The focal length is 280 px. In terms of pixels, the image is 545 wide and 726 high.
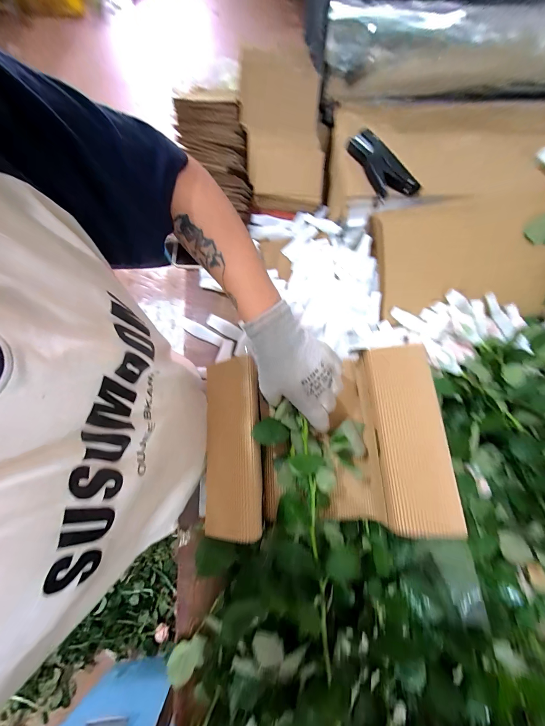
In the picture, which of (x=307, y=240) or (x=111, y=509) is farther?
(x=307, y=240)

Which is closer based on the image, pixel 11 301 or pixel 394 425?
pixel 11 301

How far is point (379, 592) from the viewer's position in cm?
33.7

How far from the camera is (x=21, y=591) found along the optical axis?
153mm

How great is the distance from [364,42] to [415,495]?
2.404ft

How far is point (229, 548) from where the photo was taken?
340 millimetres

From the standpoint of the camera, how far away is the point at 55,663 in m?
1.054

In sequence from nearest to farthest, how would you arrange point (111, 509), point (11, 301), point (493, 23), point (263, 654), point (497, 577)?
point (11, 301)
point (111, 509)
point (263, 654)
point (497, 577)
point (493, 23)

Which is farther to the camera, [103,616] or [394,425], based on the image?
[103,616]

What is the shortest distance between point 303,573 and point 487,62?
0.920m

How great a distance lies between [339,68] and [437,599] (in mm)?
899

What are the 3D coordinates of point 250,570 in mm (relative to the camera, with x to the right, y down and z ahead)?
(-26, 239, 321)

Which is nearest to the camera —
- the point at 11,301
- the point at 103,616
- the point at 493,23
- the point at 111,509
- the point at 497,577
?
the point at 11,301

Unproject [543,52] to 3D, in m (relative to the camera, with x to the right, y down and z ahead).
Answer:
(0.508, -0.584, 0.523)

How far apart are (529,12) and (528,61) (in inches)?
4.20

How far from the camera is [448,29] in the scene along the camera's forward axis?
0.463 meters

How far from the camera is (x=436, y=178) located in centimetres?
69.0

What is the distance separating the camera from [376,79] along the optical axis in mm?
512

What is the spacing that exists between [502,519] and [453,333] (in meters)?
0.312

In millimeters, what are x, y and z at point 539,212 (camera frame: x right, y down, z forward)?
(459, -258, 480)

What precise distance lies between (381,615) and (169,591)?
1150 millimetres

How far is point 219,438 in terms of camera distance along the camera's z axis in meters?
0.360

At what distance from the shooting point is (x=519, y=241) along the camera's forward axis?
0.510 metres
